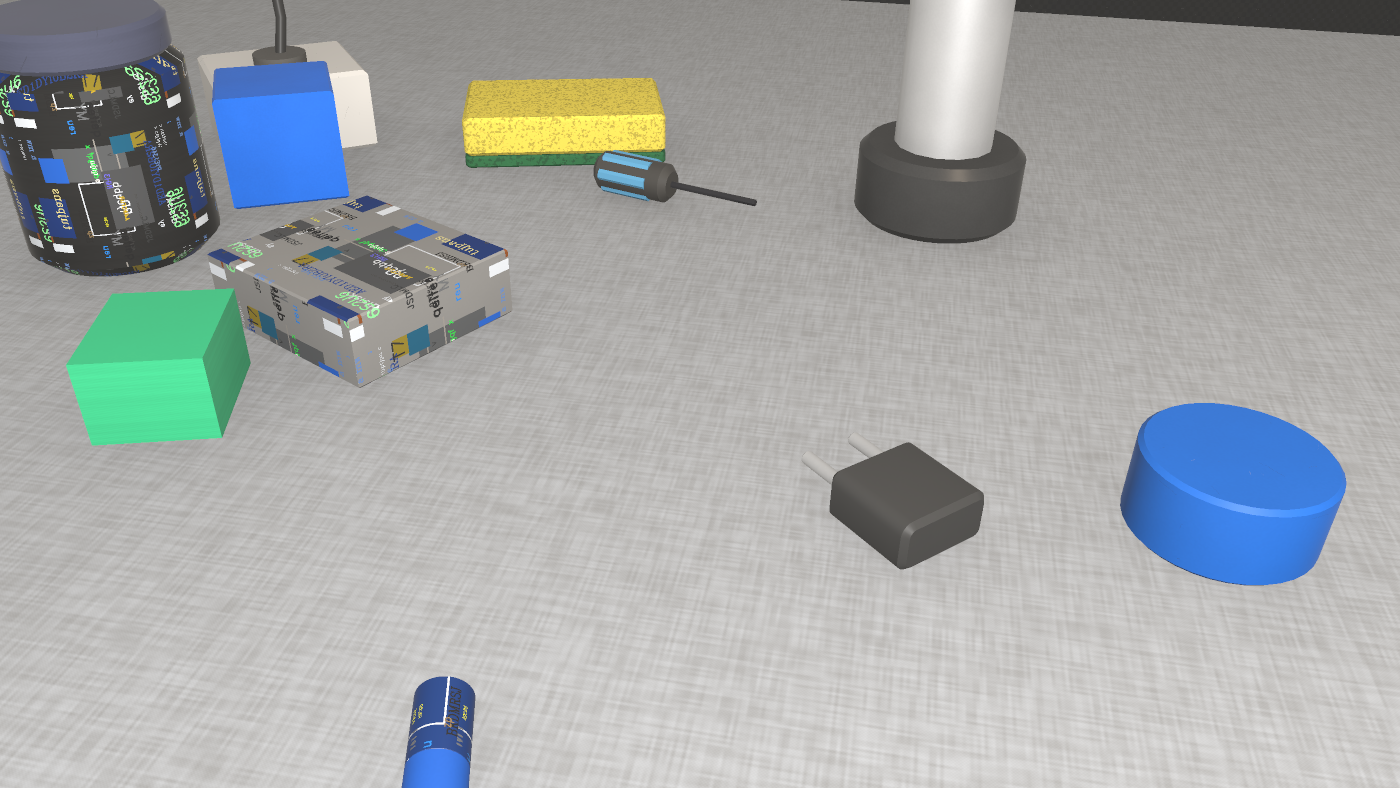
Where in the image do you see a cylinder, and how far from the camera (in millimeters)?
(1231, 493), 311 millimeters

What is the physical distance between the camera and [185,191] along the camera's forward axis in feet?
1.532

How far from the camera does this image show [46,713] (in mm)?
272

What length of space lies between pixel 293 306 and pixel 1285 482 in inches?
12.71

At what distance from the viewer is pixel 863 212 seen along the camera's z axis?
1.720 feet

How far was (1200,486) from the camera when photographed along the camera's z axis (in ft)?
1.027

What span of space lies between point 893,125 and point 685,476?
256 mm

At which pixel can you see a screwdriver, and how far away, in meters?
[647,178], 0.532 meters

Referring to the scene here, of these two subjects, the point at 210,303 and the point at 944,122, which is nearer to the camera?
the point at 210,303

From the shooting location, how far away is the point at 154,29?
44.0 centimetres

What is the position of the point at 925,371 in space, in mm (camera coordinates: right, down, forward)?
(82, -8, 415)

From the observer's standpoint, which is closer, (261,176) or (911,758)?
(911,758)

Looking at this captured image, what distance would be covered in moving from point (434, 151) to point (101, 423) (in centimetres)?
27.5

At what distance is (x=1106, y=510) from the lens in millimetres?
347

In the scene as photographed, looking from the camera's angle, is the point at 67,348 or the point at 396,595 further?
the point at 67,348

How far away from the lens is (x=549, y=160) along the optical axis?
1.898 ft

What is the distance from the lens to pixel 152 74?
440mm

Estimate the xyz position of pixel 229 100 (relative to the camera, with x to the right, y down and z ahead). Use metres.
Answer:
(-0.208, -0.130, 0.501)

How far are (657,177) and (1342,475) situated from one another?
12.45 inches
